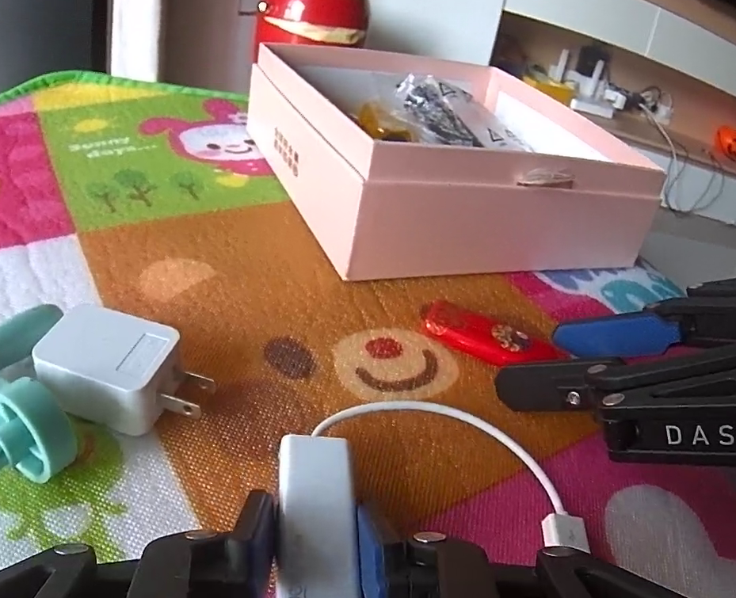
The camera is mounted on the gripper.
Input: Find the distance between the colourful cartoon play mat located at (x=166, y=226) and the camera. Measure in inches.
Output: 11.3 inches
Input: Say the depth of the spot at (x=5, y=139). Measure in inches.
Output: 13.8 inches
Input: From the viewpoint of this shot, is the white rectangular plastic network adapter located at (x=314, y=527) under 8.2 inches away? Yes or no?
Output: yes
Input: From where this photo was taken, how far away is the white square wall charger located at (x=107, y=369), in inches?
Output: 6.7 inches
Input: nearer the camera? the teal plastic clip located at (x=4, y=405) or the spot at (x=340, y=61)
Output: the teal plastic clip located at (x=4, y=405)
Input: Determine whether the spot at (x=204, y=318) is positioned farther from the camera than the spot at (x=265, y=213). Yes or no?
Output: no
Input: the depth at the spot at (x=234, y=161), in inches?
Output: 14.4 inches
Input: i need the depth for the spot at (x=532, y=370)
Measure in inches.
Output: 8.2 inches
